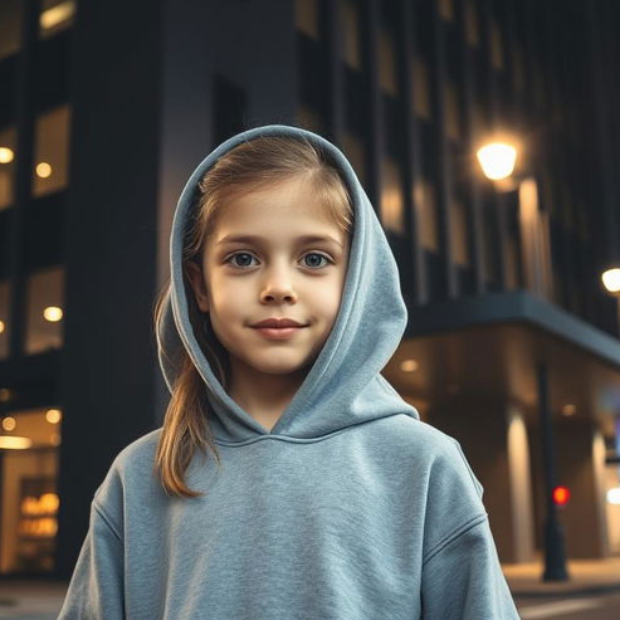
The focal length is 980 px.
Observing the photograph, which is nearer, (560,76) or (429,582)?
(429,582)

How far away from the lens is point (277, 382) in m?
1.72

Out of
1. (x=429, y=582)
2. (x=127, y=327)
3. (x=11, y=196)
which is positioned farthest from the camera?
(x=11, y=196)

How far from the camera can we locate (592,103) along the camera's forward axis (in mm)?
42201

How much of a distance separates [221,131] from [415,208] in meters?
7.48

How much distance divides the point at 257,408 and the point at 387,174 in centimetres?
2398

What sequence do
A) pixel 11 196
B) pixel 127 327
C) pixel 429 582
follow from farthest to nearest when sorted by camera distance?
pixel 11 196 → pixel 127 327 → pixel 429 582

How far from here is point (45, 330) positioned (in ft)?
65.1

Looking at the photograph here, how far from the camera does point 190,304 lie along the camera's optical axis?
185 cm

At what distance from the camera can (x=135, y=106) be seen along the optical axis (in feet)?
60.2

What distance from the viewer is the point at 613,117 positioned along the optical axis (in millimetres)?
44860

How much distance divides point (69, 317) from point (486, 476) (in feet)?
36.8

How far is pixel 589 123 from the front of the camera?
4126 centimetres

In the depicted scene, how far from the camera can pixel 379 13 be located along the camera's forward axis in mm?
25903

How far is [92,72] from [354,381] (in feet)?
62.2

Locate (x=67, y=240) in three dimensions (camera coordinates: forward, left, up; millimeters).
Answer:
(19306, 4818, 1373)

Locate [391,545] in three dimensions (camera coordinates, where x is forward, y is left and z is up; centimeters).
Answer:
(155, -13, -37)

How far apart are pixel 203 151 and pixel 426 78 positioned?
38.1 feet

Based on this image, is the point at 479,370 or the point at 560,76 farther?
the point at 560,76

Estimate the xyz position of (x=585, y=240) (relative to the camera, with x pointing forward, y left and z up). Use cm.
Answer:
(3802, -1065, 268)

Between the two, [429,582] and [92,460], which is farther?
[92,460]

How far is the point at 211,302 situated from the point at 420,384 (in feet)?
70.8

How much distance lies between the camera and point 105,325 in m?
18.2
